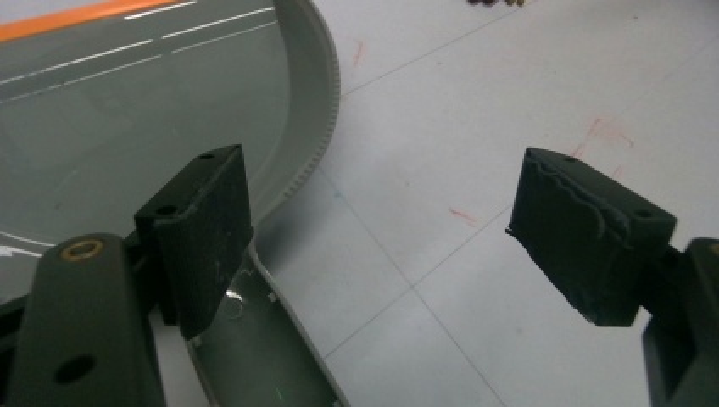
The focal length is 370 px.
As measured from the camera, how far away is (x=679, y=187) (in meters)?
0.196

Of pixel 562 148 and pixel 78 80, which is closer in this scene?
pixel 78 80

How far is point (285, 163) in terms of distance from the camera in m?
0.157

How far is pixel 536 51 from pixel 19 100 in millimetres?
262

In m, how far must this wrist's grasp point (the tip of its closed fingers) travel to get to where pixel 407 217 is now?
0.057

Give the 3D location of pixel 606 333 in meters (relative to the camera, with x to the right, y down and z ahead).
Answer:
(0.105, 0.055, 0.156)

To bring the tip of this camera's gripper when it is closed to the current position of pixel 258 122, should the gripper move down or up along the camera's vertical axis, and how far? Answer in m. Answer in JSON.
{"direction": "up", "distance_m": 0.032}

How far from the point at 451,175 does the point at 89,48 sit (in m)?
0.177

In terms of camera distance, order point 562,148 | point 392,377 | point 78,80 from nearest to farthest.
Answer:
point 392,377, point 78,80, point 562,148

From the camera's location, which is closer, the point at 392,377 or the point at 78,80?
the point at 392,377

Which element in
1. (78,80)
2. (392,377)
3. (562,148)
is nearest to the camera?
(392,377)

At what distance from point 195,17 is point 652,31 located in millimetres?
291

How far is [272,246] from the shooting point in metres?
0.146

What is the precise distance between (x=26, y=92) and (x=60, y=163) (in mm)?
39

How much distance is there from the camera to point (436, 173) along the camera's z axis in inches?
6.82

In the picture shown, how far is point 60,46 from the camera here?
16.4 cm

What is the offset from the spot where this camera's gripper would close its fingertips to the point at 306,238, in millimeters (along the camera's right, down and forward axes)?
(-27, 19, 42)

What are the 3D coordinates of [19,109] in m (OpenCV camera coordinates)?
(-0.139, -0.039, 0.149)

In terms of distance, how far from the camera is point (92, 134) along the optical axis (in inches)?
5.94

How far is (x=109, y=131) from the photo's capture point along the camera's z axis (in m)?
0.153

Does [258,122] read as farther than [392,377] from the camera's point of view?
Yes

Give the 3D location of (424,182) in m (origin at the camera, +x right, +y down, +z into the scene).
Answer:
(0.030, -0.010, 0.170)

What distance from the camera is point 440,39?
210 mm

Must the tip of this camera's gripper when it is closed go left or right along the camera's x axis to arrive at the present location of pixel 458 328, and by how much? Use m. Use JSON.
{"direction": "right", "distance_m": 0.035}

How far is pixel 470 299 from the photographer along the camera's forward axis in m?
0.152

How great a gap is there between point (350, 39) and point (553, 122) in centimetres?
11.9

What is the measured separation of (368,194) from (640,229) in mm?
106
